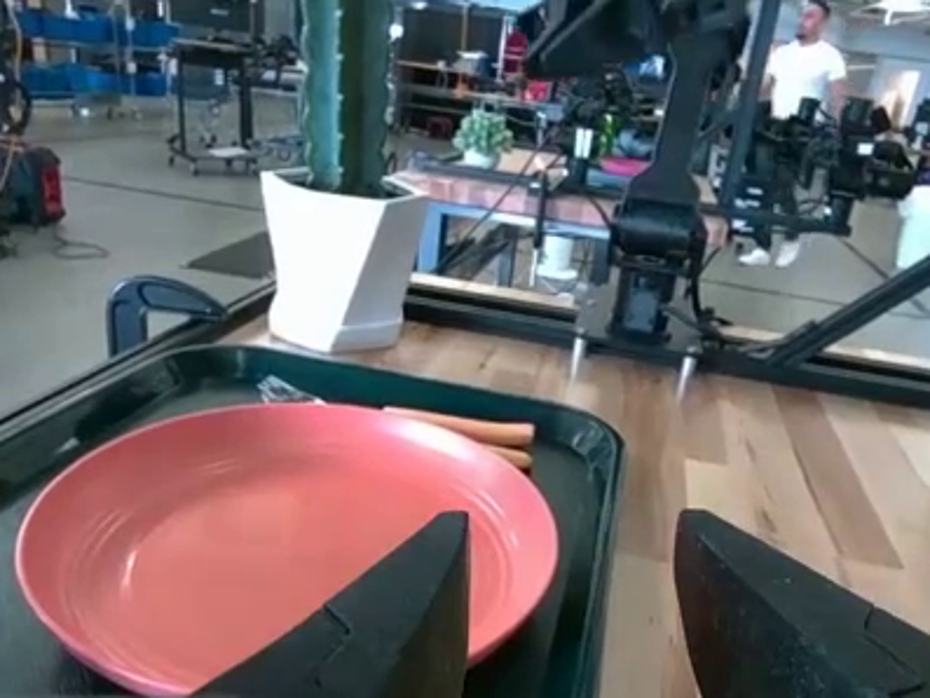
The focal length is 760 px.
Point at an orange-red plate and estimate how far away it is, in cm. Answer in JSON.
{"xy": [219, 518], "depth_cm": 41.3}
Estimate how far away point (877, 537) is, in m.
0.493
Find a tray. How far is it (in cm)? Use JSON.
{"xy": [532, 689], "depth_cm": 33.4}
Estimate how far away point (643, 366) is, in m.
0.743
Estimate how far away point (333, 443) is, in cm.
48.0
